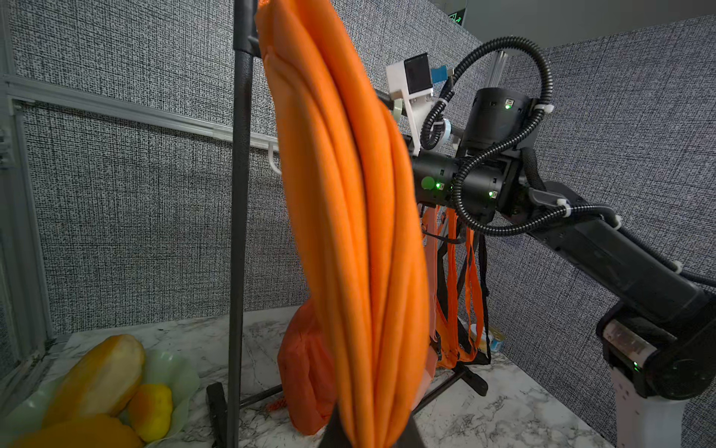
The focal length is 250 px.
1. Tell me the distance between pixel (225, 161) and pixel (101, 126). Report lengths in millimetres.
217 millimetres
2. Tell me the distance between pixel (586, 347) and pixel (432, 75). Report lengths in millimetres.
854 millimetres
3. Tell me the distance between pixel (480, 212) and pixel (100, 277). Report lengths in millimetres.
802 millimetres
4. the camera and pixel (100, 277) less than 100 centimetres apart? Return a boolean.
True
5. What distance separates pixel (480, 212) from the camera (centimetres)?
28.1 centimetres
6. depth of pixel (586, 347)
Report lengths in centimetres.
70.8 centimetres
